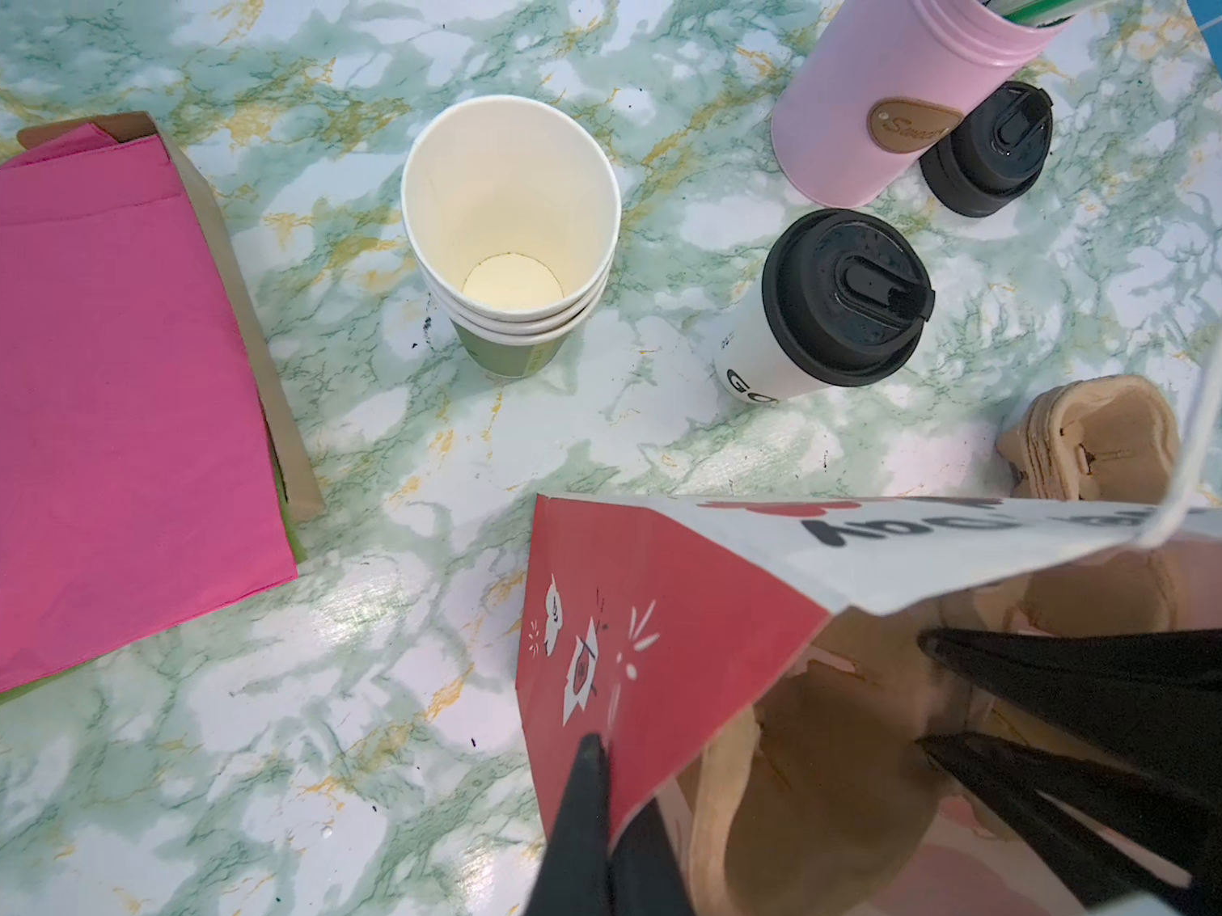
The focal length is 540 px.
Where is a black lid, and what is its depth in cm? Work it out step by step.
Pixel: (847, 284)
Opposite edges: (787, 354), (903, 238)
Span in the image = √((903 - 787)² + (354 - 238)²) = 164 px
Actual span ≈ 8.2 cm
Distance = focal length · actual span / span in the image = 540 · 8.2 / 164 = 27.0 cm
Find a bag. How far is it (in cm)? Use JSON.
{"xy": [724, 624], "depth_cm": 6.8}
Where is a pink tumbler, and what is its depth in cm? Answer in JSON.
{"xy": [906, 62], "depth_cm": 30.4}
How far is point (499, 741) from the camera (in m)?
0.33
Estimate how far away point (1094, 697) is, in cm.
12.4
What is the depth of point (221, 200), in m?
0.33
